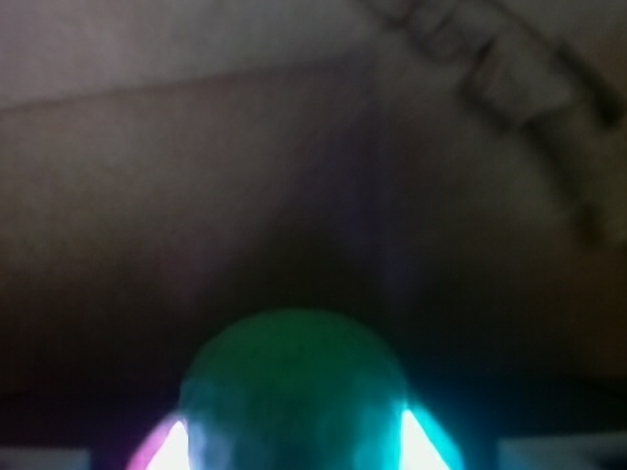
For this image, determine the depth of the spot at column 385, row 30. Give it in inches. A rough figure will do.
2 in
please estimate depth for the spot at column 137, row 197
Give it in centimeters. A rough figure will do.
6 cm
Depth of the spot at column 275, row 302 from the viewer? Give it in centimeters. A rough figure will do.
6 cm
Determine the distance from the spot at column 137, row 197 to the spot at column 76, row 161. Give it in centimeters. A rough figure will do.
1 cm
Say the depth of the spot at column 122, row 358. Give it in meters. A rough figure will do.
0.07 m
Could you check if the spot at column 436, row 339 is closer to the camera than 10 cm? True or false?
true
